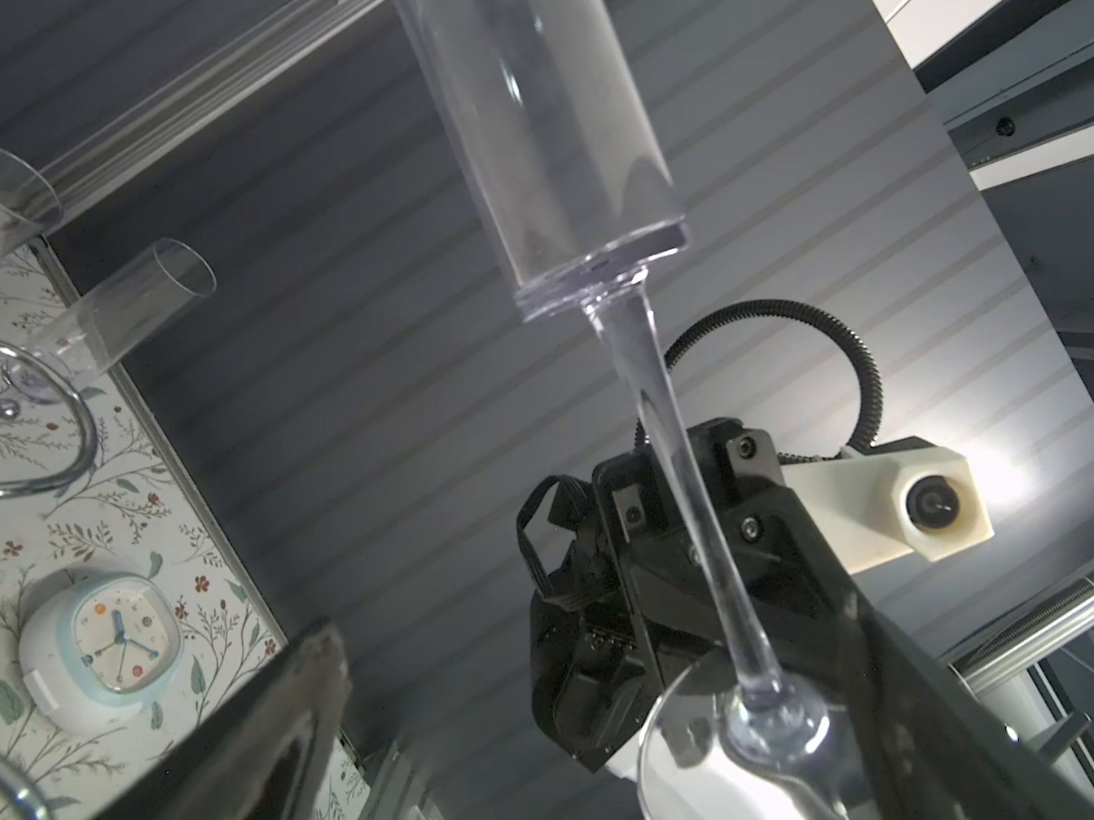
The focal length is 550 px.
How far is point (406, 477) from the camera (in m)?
0.660
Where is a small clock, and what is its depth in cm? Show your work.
Location: (103, 638)
Opposite edges: (69, 586), (129, 717)
Span in the image = √((129 − 69)² + (717 − 586)²) = 144 px
Real span ≈ 10.2 cm
Distance = focal length × real span ÷ span in the image = 550 × 10.2 ÷ 144 = 39.0 cm
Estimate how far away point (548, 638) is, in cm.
26.5
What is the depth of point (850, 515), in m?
0.222
